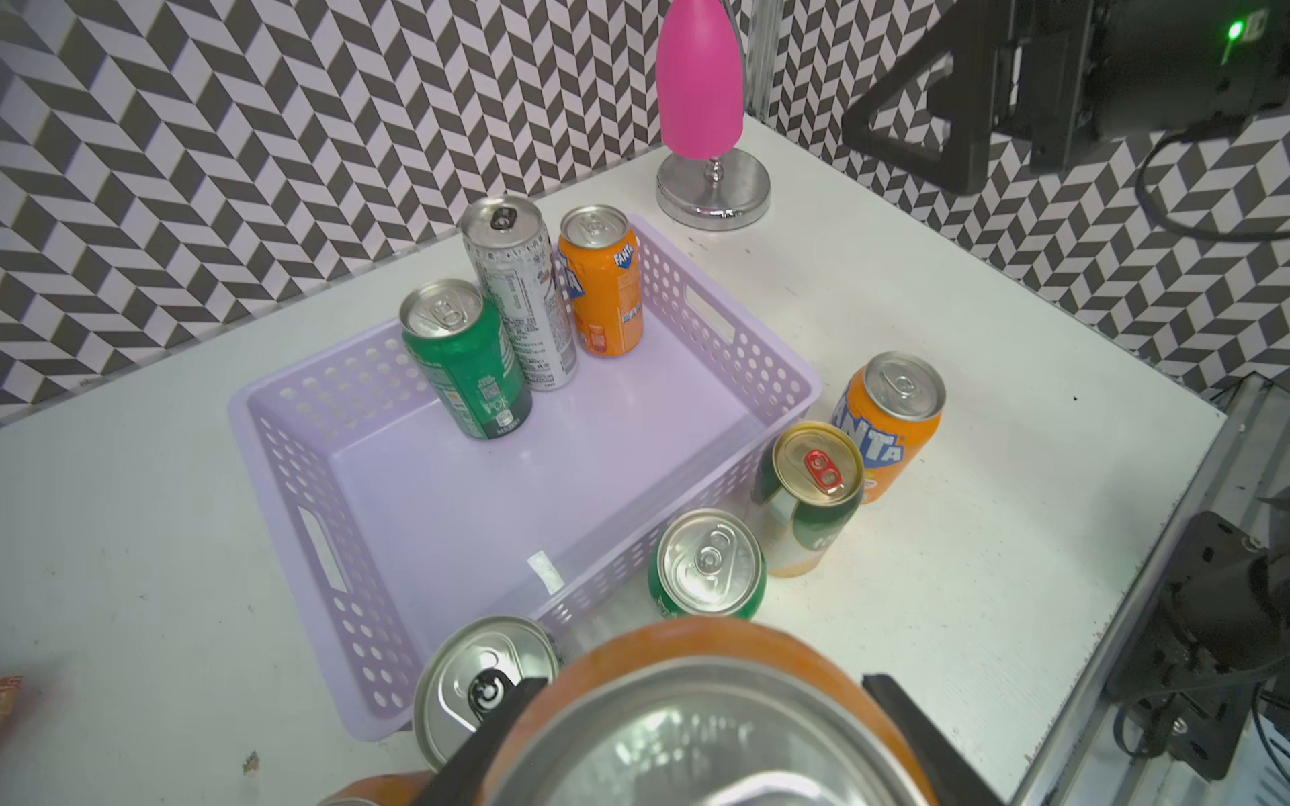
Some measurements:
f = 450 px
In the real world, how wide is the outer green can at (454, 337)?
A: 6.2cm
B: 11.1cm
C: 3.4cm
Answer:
A
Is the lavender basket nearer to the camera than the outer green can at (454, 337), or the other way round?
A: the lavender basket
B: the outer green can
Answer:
B
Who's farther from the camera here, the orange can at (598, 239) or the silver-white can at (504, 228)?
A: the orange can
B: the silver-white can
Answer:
A
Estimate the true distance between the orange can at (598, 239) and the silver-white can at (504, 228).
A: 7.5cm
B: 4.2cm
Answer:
A
